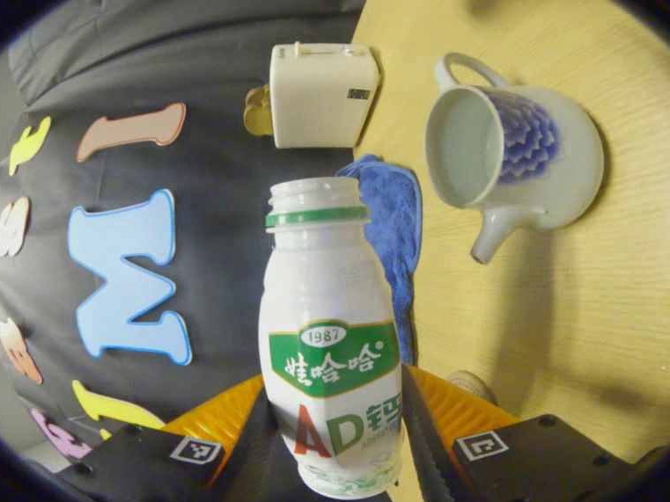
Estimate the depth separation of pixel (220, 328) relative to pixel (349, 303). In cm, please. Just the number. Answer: 35.4
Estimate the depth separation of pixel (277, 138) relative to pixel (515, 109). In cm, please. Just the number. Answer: 39.8
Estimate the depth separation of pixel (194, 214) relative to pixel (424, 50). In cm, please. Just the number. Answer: 25.3
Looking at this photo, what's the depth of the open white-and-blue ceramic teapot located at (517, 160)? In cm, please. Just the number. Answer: 8.1
